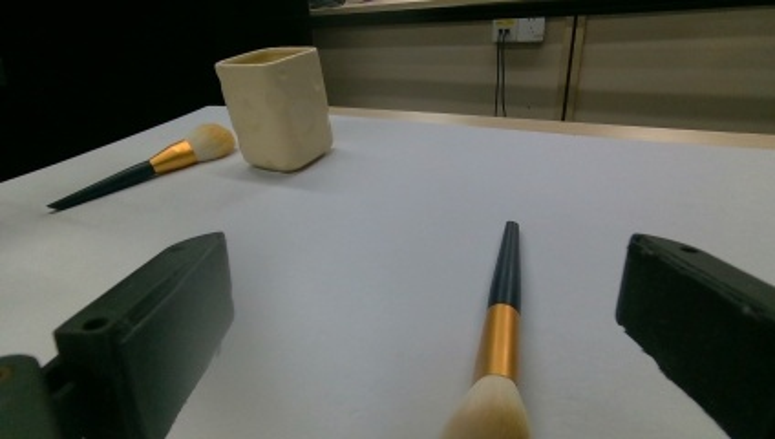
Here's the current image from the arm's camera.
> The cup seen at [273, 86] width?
9.7 centimetres.
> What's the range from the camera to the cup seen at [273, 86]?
35.8 centimetres.
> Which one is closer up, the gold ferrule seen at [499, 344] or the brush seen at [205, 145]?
The gold ferrule.
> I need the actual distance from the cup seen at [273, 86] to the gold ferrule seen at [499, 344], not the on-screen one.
29.4 centimetres.
